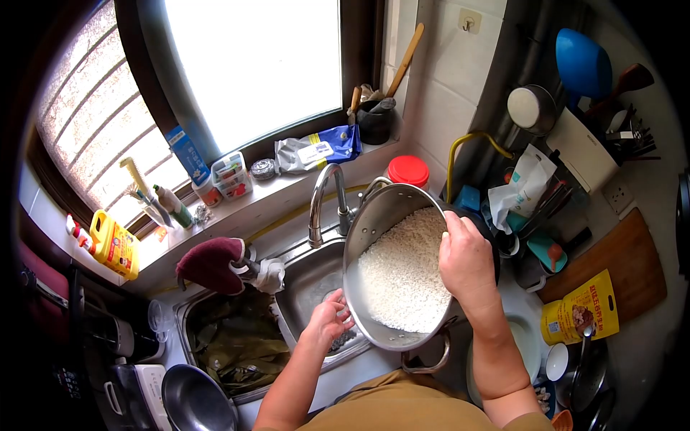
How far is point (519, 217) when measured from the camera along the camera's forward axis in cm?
50.1

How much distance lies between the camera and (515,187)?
462mm

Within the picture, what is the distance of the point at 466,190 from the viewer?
62.0 cm

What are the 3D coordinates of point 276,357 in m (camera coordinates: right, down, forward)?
(-0.232, 0.382, 0.521)

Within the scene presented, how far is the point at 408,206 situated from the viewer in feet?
1.70

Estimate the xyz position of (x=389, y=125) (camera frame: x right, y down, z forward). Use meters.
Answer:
(0.105, -0.313, 0.655)

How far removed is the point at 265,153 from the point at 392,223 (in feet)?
1.35

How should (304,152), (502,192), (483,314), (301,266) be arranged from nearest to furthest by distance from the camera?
(483,314) → (502,192) → (304,152) → (301,266)

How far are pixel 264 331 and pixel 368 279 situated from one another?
1.218 ft

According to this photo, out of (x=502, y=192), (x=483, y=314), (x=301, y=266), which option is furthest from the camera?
(x=301, y=266)

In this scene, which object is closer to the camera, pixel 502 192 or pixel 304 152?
pixel 502 192

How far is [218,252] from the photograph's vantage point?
1.281 ft

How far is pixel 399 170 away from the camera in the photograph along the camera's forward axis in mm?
581

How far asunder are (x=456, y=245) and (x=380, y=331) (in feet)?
0.96

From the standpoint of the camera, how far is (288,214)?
0.68 metres

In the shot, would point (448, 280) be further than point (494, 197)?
No

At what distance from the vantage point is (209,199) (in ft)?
1.69

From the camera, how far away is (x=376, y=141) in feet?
2.20

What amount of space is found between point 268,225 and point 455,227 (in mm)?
552

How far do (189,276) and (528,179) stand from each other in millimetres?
811

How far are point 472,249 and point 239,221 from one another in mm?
585

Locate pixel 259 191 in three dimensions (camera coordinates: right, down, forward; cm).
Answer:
(-27.8, -9.3, 58.6)
